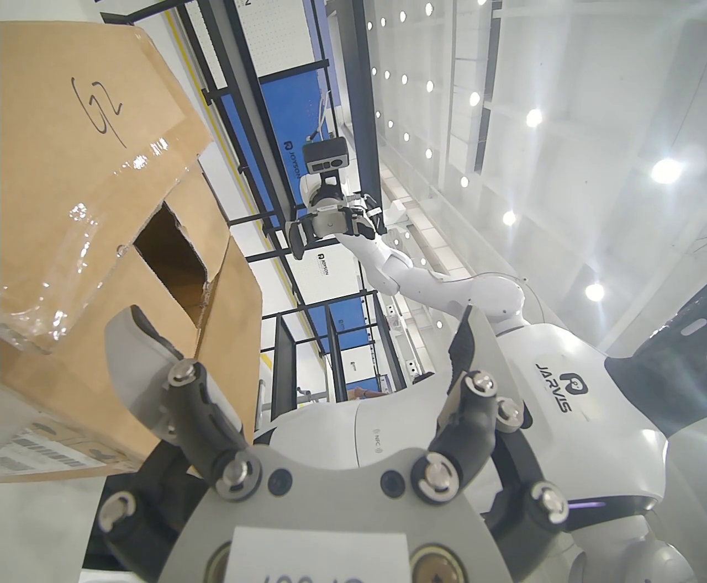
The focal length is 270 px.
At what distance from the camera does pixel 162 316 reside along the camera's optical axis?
19.8 centimetres

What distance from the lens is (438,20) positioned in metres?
4.011

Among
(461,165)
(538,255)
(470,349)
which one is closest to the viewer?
(470,349)

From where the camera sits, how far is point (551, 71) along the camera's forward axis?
3.155m

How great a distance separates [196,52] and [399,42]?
423.2 cm

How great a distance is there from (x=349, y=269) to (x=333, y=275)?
257mm

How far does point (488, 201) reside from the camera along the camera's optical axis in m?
4.909

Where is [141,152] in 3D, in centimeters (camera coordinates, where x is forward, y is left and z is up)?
(18.6, 14.5, 10.6)

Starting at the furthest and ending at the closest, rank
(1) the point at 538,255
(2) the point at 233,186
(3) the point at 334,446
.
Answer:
(1) the point at 538,255, (2) the point at 233,186, (3) the point at 334,446

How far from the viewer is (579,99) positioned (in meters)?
3.076

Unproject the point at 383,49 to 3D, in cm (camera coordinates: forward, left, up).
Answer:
(469.2, -84.3, 460.1)

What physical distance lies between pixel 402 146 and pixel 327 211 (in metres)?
6.369

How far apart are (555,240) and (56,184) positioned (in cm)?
542.8

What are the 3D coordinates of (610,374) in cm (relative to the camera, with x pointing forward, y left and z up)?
(35.6, -39.4, -11.2)

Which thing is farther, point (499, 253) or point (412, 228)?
point (412, 228)

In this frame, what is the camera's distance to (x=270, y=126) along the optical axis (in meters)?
1.003

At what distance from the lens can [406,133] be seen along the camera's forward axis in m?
5.643

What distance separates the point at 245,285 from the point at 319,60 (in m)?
2.782

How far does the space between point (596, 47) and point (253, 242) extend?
15.084 ft

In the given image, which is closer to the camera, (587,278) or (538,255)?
(587,278)

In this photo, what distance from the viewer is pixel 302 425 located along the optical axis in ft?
1.756

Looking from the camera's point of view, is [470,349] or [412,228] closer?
[470,349]

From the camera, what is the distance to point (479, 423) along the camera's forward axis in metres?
0.068
